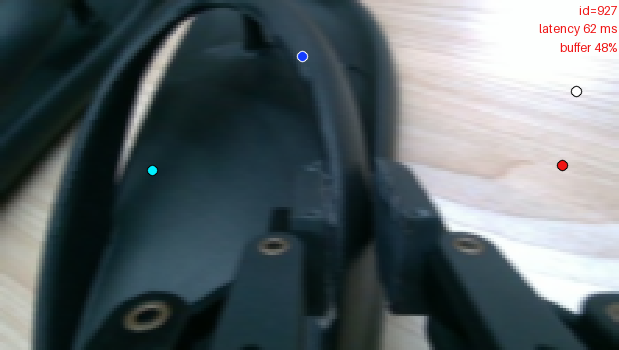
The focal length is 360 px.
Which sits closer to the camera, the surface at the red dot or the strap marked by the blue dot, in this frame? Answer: the strap marked by the blue dot
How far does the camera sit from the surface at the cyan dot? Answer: 18.5cm
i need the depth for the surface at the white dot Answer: 15.9cm
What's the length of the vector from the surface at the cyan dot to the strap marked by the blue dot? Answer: 11.5cm
